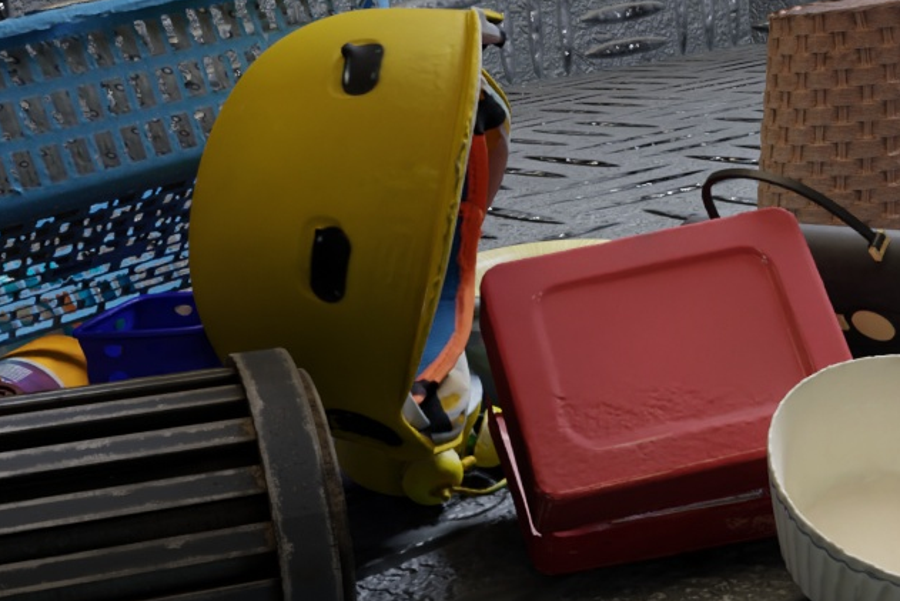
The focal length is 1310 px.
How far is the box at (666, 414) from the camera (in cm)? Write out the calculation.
Edges: (493, 423), (850, 350)
True size ≈ 16.8 cm
Apparent size = √((850 - 493)² + (423 - 350)²) = 364 px
Depth = focal length · true size / apparent size = 1310 · 16.8 / 364 = 60.5 cm
